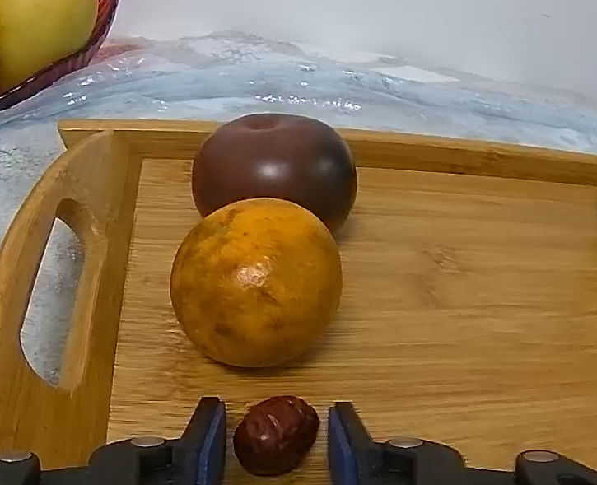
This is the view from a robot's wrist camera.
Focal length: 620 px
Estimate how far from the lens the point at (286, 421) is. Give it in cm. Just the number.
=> 15.9
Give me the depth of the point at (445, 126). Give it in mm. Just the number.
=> 404
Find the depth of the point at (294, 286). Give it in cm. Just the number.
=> 17.0
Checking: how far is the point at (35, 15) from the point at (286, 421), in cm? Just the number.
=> 29.7
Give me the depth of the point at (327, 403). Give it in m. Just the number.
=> 0.187
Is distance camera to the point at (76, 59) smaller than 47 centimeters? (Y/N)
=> Y
